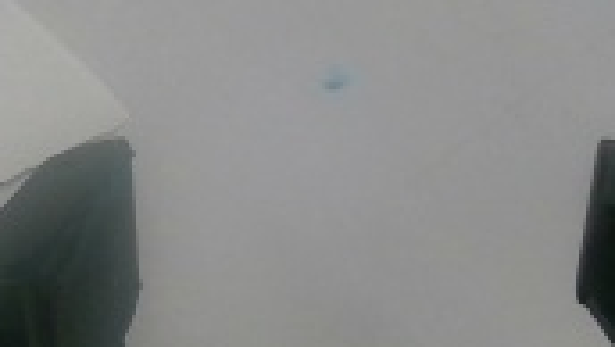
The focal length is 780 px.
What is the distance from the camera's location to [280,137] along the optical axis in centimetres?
24.6

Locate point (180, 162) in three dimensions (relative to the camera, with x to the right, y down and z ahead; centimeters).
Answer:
(-3.7, -0.3, 22.8)

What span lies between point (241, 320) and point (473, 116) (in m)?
0.124

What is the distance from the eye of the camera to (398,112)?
0.268 metres

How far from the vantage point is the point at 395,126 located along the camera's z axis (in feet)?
0.863

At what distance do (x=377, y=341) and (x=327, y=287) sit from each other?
0.020m

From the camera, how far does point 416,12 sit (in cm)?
31.5

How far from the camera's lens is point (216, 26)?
277 millimetres

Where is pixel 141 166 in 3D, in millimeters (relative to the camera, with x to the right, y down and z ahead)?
(-48, -2, 224)

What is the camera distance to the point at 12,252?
2.86 inches

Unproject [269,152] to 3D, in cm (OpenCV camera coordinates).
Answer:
(-1.2, -0.7, 24.0)

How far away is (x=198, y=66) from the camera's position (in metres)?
0.260

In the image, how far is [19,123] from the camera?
0.734 feet

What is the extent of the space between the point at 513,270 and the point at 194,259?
0.309ft

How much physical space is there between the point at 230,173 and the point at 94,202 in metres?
0.147

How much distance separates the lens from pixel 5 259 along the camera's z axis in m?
0.071
